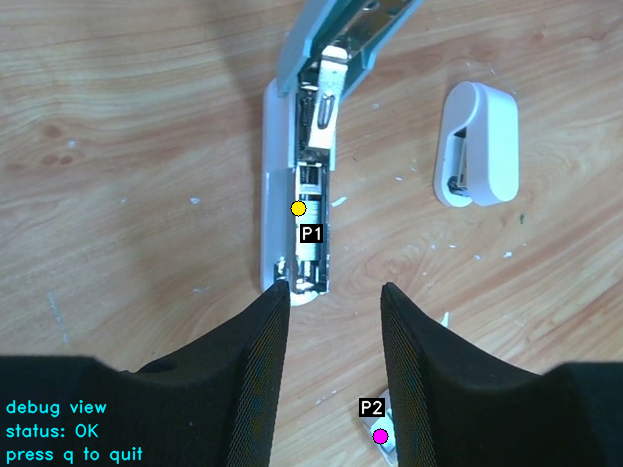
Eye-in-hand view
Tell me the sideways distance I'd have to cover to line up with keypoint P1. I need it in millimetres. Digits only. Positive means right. -16
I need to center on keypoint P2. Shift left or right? right
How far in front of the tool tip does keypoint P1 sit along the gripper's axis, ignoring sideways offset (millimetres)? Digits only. 41
